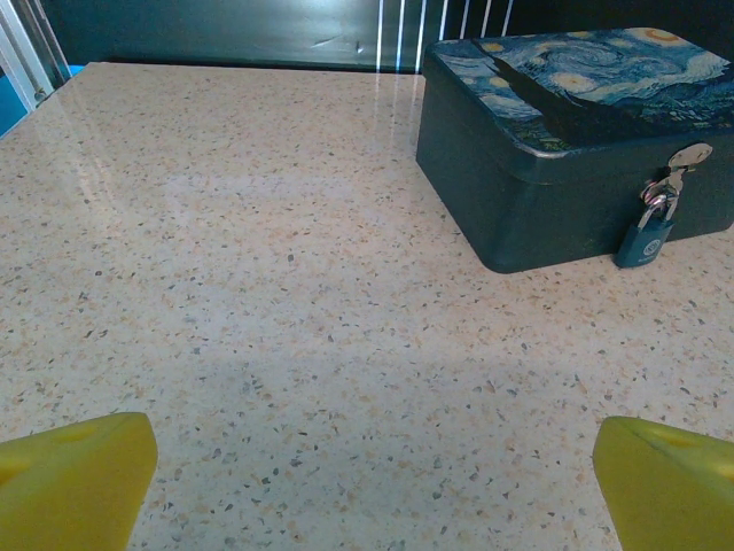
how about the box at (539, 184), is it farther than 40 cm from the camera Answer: no
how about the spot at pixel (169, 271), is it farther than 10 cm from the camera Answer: yes
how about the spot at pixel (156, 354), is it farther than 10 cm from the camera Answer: yes
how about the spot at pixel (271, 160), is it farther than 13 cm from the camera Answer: yes
